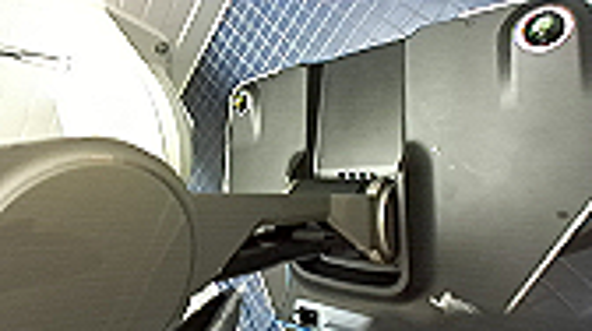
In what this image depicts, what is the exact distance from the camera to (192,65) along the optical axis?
4.013 ft

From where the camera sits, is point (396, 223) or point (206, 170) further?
point (206, 170)

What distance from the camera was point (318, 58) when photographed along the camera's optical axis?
35.81 inches

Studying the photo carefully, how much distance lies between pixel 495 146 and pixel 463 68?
12.0 cm

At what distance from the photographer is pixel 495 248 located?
39.9 cm

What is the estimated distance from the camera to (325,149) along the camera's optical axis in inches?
24.03

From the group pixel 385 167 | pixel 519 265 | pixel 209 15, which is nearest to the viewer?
pixel 519 265

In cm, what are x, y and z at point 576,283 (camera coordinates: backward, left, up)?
(-53.9, -51.0, -20.4)

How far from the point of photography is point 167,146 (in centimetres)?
71.0

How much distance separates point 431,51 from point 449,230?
26.7 centimetres

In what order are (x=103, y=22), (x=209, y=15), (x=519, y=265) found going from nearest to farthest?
1. (x=519, y=265)
2. (x=103, y=22)
3. (x=209, y=15)

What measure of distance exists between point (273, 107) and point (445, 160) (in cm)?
36.4

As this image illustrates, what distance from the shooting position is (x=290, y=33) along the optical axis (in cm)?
97.2

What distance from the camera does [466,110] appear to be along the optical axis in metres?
0.425

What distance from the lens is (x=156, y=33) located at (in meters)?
1.050

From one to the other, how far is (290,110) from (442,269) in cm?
39.5

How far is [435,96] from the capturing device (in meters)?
0.452

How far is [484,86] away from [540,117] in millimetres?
78

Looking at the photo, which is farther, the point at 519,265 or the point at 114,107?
the point at 114,107

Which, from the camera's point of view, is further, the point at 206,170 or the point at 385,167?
the point at 206,170

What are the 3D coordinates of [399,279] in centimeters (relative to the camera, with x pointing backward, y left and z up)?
(-45.4, -16.6, -16.6)

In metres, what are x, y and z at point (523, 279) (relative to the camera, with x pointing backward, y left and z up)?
(-0.383, -0.296, -0.140)

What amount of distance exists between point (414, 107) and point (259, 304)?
0.846 meters
